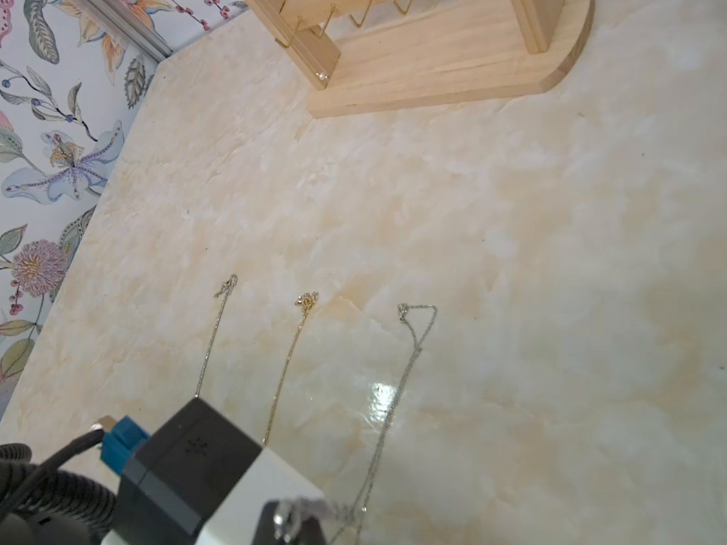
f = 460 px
Q: Say which is nearer to the lens: the surface at 579,357 or the surface at 234,10.
A: The surface at 579,357 is closer.
Q: Please report the distance between the lens and the surface at 430,431. Measure in mm. A rough figure will do.
A: It's 284 millimeters away.
Q: Would the surface at 116,242 be farther from the viewpoint than the surface at 437,350?
A: Yes.
